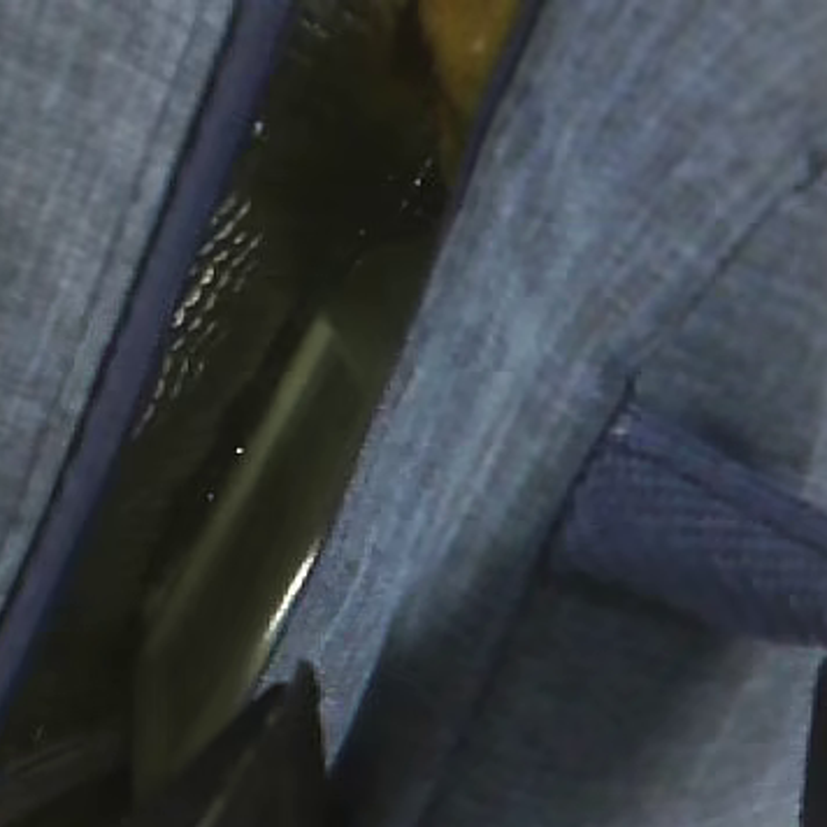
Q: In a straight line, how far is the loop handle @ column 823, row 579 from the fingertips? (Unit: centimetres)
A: The fingertips are 3.4 cm from the loop handle @ column 823, row 579.
